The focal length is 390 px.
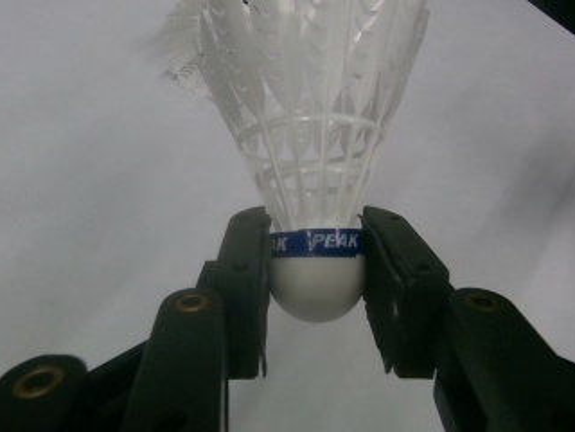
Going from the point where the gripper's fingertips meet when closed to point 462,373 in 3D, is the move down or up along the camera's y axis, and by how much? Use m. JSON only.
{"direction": "down", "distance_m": 0.020}

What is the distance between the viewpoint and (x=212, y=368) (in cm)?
5.5

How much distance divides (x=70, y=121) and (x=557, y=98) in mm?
385

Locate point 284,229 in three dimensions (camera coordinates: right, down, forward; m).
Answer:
(-0.001, 0.003, 0.095)

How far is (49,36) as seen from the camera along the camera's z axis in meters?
0.248

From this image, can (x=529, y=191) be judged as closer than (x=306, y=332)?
No

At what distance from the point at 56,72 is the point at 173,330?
242 millimetres

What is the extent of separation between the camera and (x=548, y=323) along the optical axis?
0.838ft

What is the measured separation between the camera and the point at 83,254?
0.202 m

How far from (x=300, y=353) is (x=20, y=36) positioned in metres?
0.261

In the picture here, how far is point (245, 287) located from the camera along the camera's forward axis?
0.244 ft

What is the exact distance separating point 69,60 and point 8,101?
4.6cm

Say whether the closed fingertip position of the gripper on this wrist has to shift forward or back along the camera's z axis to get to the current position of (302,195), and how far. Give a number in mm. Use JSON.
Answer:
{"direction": "back", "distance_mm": 22}

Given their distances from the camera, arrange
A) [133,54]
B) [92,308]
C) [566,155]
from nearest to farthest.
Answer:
1. [92,308]
2. [133,54]
3. [566,155]

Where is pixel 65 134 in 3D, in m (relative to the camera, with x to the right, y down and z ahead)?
(-0.131, -0.048, 0.225)

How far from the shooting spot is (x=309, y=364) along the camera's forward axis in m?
0.209

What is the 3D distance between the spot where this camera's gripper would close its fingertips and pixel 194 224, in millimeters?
125

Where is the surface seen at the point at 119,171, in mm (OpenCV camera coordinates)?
(-98, -26, 225)

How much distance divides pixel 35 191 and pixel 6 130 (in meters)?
0.044

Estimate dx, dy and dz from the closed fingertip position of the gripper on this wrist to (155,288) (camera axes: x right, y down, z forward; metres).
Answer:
(-0.077, 0.031, 0.090)

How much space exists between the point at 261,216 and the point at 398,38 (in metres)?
0.053

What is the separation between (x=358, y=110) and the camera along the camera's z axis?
8.8cm

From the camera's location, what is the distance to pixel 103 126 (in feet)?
0.764

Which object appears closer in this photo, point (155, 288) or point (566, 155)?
point (155, 288)

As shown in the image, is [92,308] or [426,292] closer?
[426,292]

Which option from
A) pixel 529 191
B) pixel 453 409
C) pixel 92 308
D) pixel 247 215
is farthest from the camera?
pixel 529 191

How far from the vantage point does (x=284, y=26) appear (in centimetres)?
8.0
